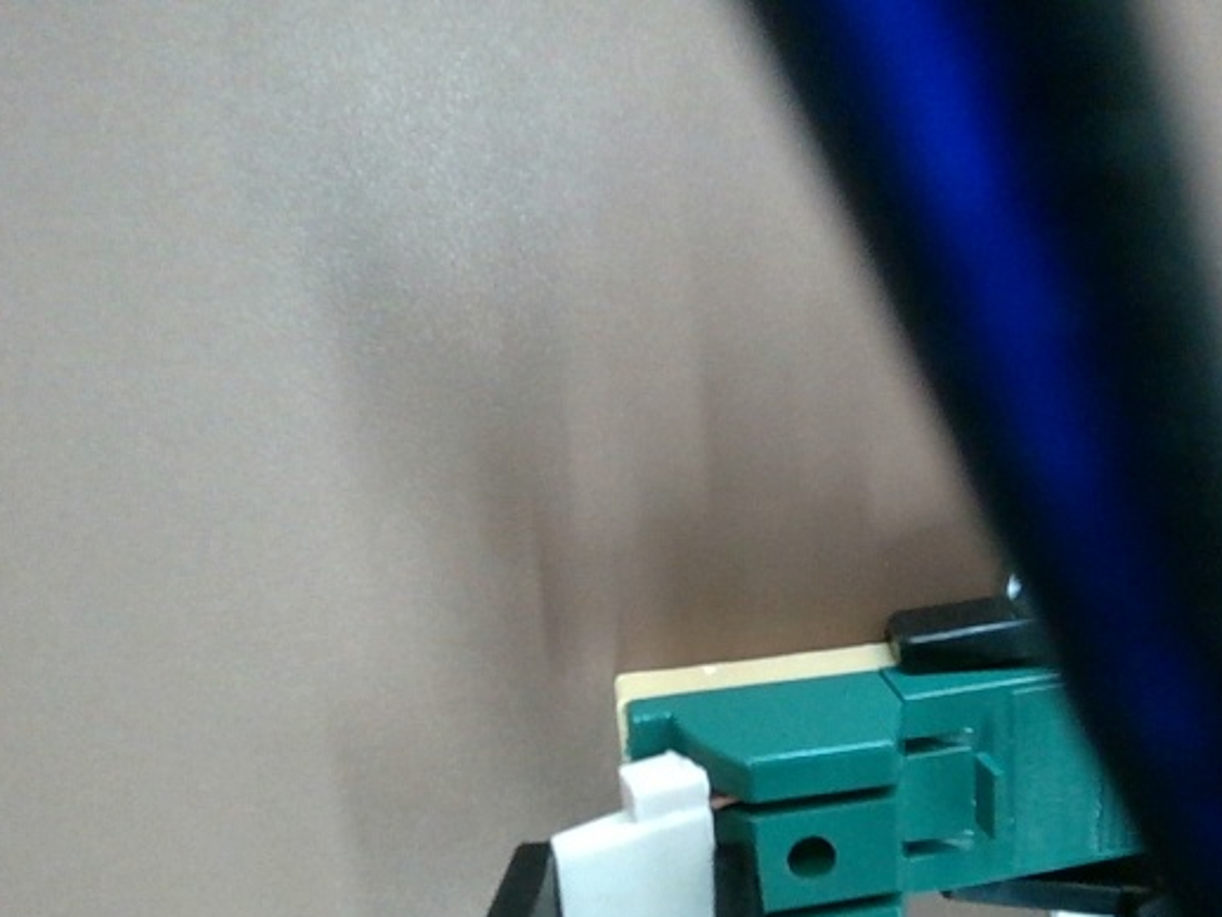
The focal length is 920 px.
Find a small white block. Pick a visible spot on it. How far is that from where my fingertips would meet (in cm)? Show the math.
Where the fingertips would meet: at (633, 903), depth ≈ 16.4 cm
Small white block: at (637, 887), depth ≈ 15.4 cm
Ahead = object depth − fingertip depth = 15.4 − 16.4 = -1.0 cm
Right of the fingertips ≈ 0.1 cm
Down from the fingertips ≈ -0.6 cm
Distance = √(ahead² + right² + down²) = √((-1.0)² + 0.1² + (-0.6)²) = 1.2 cm
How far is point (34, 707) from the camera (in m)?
0.182
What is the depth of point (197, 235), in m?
0.166
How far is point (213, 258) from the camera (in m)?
0.168
